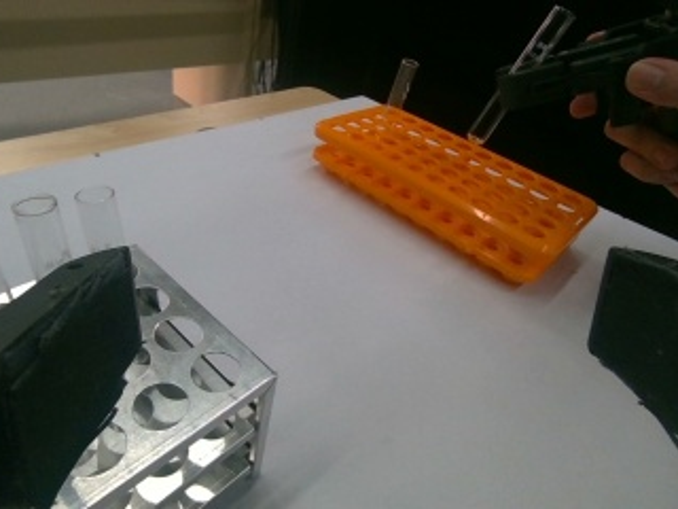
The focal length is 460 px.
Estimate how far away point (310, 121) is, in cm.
56.7
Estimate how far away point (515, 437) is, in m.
0.257
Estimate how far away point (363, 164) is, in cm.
44.3
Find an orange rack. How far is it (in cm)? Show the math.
Location: (507, 217)
Edge pixels: (316, 126), (566, 247)
Size in pixels = sqrt((566 - 316)**2 + (247 - 126)**2) = 278 px
Real size ~ 24.0 cm
Distance = focal length * real size / size in pixels = 460 * 24.0 / 278 = 39.7 cm
